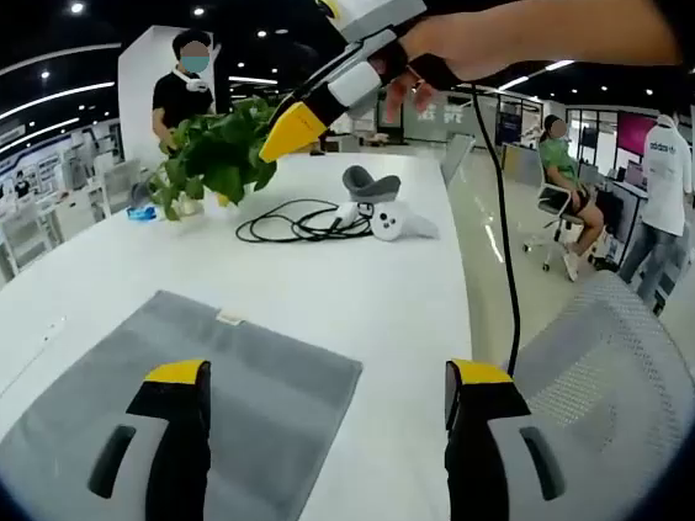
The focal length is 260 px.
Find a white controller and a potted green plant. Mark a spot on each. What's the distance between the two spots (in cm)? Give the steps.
White controller: pixel (392, 222), depth ≈ 50.9 cm
Potted green plant: pixel (219, 145), depth ≈ 50.4 cm
Offset across the image ≈ 40.7 cm
Depth offset = 50.9 - 50.4 = 0.5 cm
Straight-line distance = sqrt(offset across the image^2 + depth offset^2) = sqrt(40.7^2 + 0.5^2) = 40.7 cm
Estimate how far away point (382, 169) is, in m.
1.152
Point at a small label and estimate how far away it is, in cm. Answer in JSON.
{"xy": [226, 318], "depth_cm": 31.6}
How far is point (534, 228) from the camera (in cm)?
245.0
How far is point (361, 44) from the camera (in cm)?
15.8
